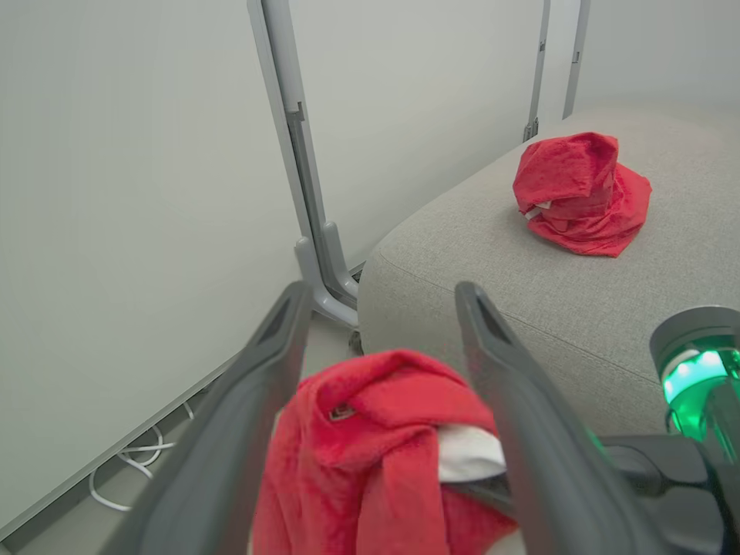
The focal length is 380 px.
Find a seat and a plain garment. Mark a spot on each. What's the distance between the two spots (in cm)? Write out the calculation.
Seat: at (711, 254), depth ≈ 44.4 cm
Plain garment: at (579, 192), depth ≈ 42.3 cm
Offset in the image plane ≈ 18.7 cm
Depth offset = 44.4 - 42.3 = 2.1 cm
Total distance = sqrt(offset in the image plane^2 + depth offset^2) = sqrt(18.7^2 + 2.1^2) = 18.8 cm
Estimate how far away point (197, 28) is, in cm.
53.1
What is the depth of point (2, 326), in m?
0.46
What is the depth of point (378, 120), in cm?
87.2
